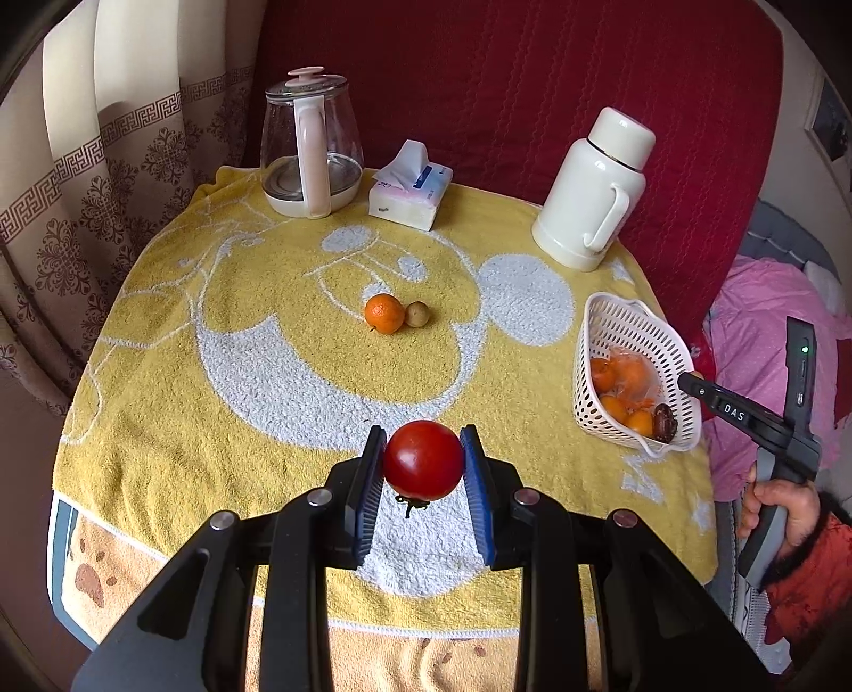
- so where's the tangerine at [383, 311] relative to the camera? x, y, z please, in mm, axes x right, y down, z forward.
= (-37, -37, 301)
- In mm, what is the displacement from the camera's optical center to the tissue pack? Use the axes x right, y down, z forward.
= (-17, -217, 400)
